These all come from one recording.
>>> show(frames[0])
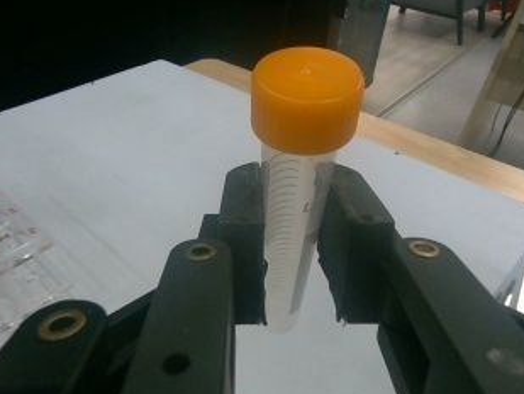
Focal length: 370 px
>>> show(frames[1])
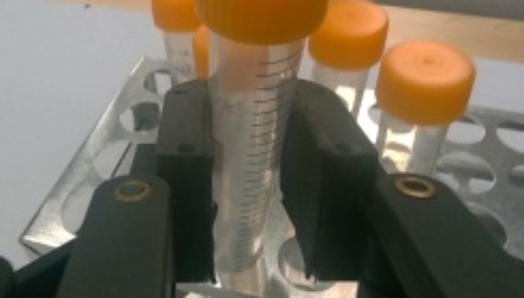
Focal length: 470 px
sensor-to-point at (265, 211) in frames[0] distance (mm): 82
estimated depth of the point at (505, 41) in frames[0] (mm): 1227
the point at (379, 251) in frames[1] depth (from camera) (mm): 79
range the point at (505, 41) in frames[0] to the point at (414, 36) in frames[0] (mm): 2018
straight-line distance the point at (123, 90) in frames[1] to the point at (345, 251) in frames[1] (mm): 132
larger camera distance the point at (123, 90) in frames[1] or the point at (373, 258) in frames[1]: point at (123, 90) in frames[1]
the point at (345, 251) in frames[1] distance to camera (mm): 87
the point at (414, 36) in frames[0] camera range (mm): 3026
